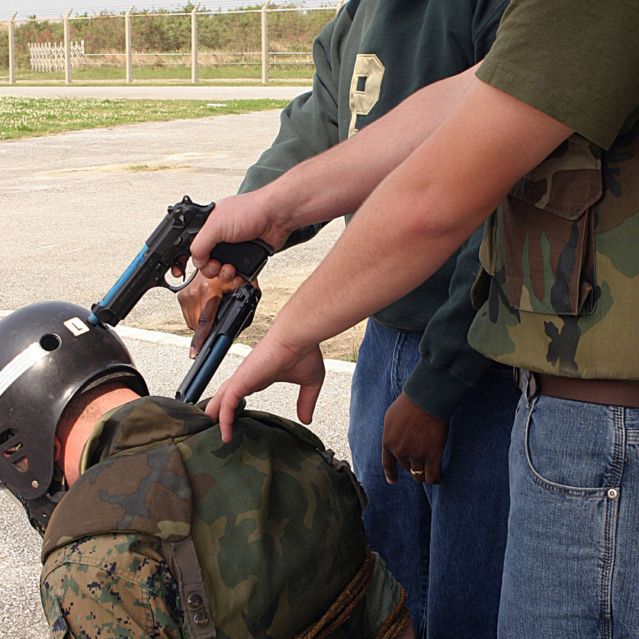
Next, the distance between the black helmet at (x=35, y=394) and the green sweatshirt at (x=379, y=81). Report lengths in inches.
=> Somewhere around 24.2 in.
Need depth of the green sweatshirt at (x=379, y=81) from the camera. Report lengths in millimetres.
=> About 2046 mm from the camera.
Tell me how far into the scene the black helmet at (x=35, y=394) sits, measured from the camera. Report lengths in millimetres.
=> 1975 mm or so.
